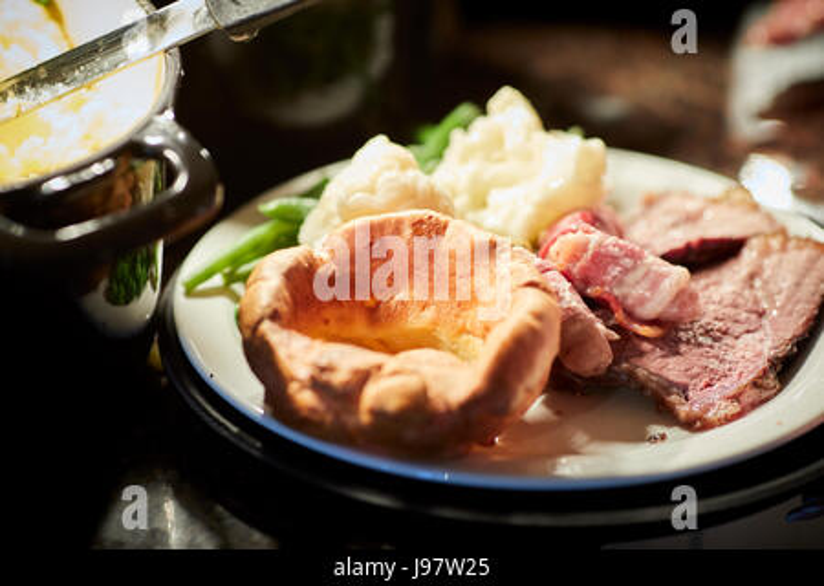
farther object (the sliced roast beef at pixel (698, 226) | the golden brown pastry) = the sliced roast beef
width of the golden brown pastry = 99 millimeters
the green bean at pixel (248, 249) aperture needed = 9 millimeters
width (the cauliflower floret at pixel (519, 171)) = 66 millimeters
